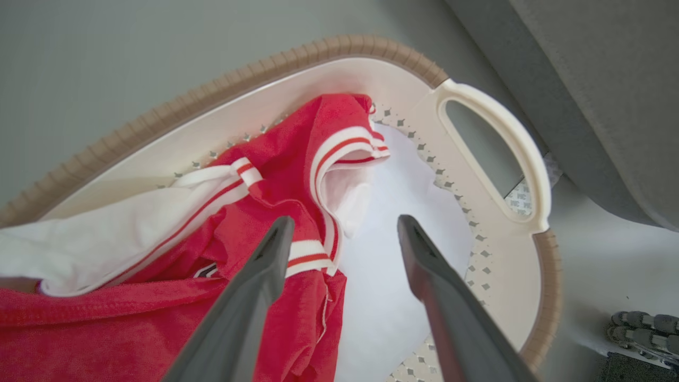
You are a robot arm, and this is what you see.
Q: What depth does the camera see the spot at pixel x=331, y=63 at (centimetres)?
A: around 17.0 cm
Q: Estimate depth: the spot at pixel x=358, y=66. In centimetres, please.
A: around 17.4 cm
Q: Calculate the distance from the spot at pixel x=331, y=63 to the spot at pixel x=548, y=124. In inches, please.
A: around 10.8 in
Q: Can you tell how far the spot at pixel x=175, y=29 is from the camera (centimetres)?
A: around 26.9 cm
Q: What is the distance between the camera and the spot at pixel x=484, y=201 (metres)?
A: around 0.181 m
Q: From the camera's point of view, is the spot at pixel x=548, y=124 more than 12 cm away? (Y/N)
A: Y
